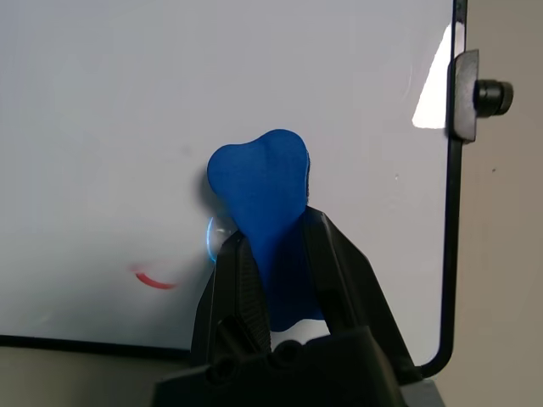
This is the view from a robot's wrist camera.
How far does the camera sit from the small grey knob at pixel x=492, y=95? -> 16 cm
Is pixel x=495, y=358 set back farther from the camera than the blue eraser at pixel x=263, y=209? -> yes
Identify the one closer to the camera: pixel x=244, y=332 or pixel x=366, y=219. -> pixel x=244, y=332
